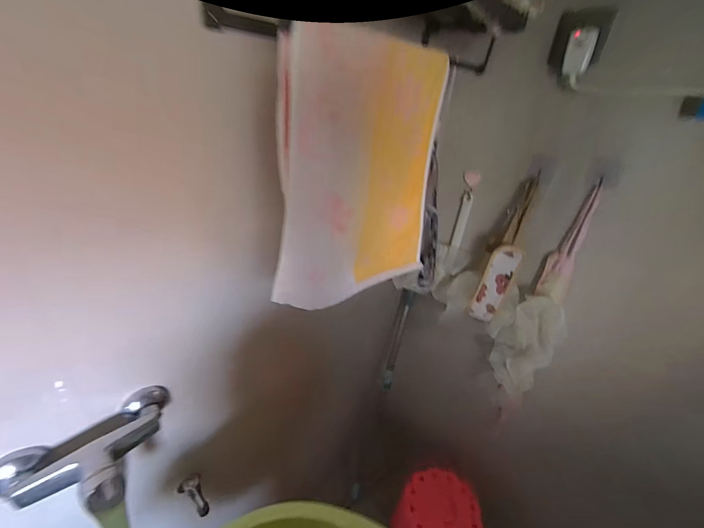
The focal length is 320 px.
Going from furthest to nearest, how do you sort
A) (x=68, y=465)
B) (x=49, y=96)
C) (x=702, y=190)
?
(x=49, y=96), (x=702, y=190), (x=68, y=465)

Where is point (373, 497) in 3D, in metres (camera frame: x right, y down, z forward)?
(0.075, 0.832, 1.132)

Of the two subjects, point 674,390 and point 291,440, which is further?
point 291,440

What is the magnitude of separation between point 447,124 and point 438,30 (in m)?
0.228

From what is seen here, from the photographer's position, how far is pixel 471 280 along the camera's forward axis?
792mm

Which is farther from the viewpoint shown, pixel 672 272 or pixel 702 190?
pixel 672 272

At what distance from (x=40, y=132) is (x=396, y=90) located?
1110mm

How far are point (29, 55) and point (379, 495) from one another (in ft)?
5.660

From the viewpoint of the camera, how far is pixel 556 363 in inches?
44.34

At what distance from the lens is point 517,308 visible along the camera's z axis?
30.83 inches

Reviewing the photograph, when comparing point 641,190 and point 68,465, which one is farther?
point 641,190

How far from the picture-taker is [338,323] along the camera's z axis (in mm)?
1099

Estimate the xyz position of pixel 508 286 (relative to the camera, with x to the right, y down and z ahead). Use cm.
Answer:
(38.7, 5.6, 78.4)

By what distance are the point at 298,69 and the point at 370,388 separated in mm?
1028

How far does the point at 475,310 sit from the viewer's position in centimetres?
81.4

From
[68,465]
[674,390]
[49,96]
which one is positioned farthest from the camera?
[49,96]

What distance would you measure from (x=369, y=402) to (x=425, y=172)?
86.7 cm

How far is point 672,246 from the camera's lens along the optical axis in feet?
2.138

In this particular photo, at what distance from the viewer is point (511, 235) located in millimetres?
754

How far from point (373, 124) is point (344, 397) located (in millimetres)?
969

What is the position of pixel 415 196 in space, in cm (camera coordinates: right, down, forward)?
(11.7, -12.3, 58.1)

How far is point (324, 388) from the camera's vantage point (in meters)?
1.139

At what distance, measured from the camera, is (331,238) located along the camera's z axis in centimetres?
46.8
